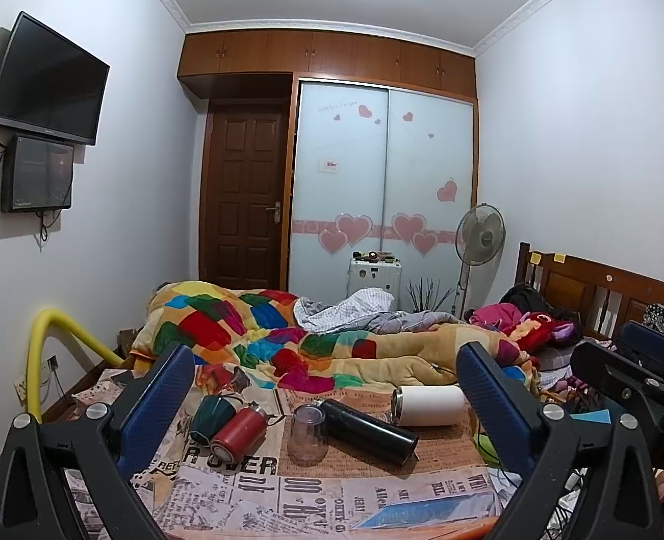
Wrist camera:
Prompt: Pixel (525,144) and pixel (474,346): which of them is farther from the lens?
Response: pixel (525,144)

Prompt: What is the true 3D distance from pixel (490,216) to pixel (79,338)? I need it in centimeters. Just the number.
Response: 249

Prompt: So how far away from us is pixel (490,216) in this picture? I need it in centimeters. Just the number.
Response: 190

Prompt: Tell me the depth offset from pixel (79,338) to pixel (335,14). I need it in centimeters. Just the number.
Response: 71

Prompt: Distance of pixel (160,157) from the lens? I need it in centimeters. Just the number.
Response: 201

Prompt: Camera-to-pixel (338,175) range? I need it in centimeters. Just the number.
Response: 232

